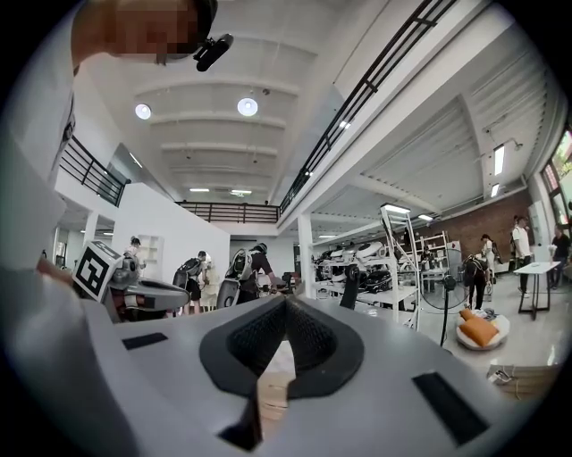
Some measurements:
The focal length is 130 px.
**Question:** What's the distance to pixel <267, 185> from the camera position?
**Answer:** 7.98 m

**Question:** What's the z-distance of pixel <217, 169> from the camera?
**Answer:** 6.22 m

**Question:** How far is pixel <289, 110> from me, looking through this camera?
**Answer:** 3.90 m

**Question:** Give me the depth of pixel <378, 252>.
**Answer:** 1.55 m

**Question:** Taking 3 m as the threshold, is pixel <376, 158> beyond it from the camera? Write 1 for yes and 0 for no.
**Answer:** 0

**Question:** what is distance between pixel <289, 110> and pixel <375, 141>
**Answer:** 4.38 m

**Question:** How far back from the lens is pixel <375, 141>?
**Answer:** 1.17 m

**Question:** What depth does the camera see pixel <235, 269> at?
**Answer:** 1.66 m

